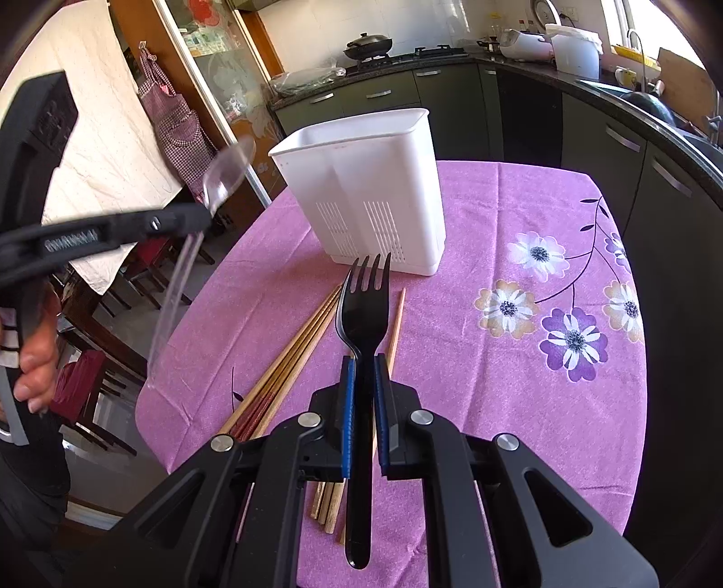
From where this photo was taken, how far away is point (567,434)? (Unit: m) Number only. 0.148
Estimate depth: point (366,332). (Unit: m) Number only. 0.122
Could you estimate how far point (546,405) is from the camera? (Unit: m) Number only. 0.170
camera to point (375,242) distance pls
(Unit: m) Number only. 0.271
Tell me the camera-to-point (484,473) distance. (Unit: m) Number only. 0.062
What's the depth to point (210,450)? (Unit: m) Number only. 0.061
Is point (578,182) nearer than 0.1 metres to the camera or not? no
